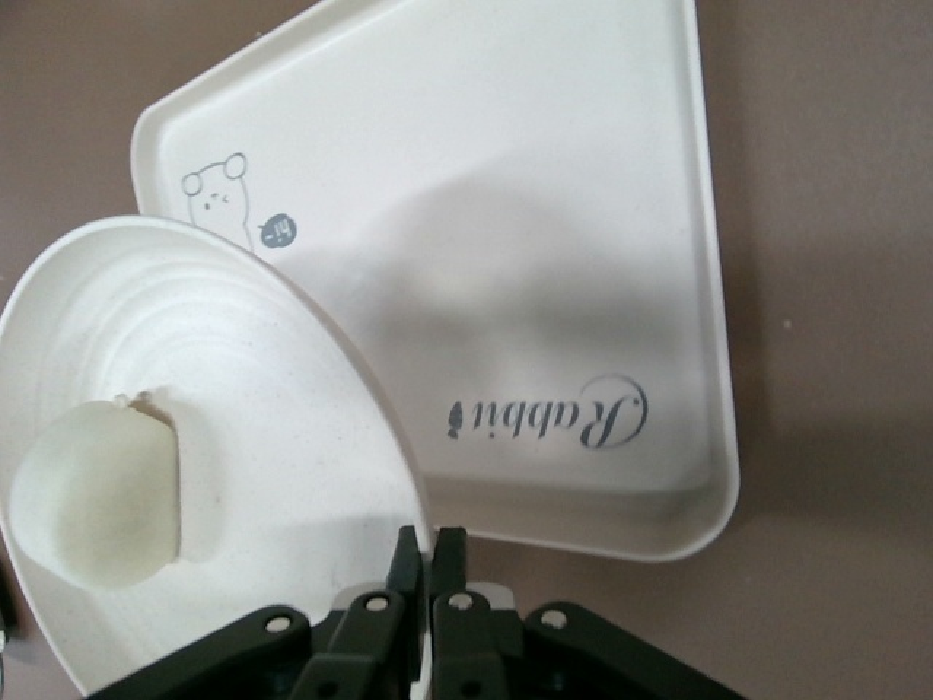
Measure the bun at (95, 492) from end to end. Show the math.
Physical size ≈ 6.2 cm
Edge pixels: (92, 403), (99, 589)
Apparent size = sqrt((99 - 92)^2 + (589 - 403)^2) = 186 px
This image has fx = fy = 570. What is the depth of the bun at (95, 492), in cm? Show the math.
Depth = focal length * physical size / apparent size = 570 * 6.2 / 186 = 19.0 cm
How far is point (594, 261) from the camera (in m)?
0.197
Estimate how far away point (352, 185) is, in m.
0.249
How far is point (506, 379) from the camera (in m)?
0.226
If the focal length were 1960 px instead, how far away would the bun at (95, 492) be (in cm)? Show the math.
Depth = focal length * physical size / apparent size = 1960 * 6.2 / 186 = 65.3 cm
